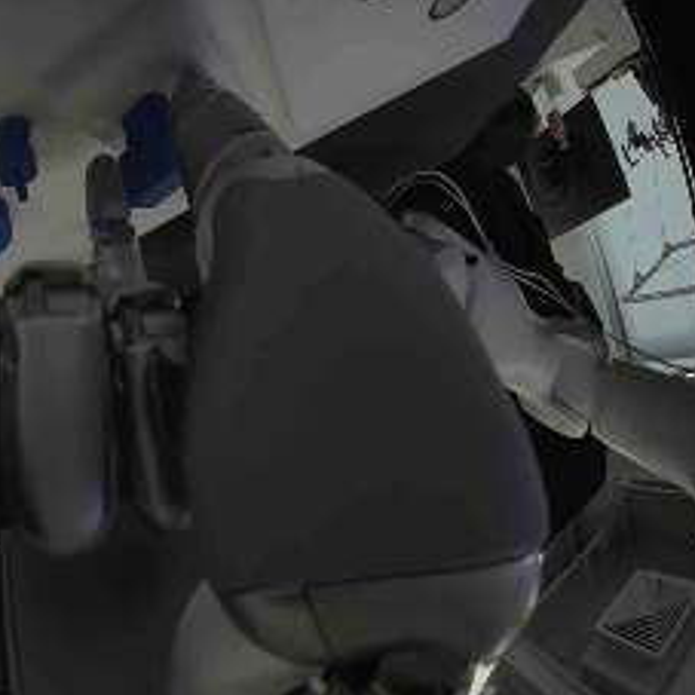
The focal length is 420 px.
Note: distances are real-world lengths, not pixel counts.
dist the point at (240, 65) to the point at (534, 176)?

Just about 174.1 cm.

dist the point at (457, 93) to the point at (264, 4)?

Just about 26.7 cm.

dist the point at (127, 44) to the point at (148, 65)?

Just about 1.2 cm.

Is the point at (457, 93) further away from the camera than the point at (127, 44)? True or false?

true

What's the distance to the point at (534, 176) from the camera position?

160.2 cm or so.

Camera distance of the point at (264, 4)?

Around 10.1 cm.

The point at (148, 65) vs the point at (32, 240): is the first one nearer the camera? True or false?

true

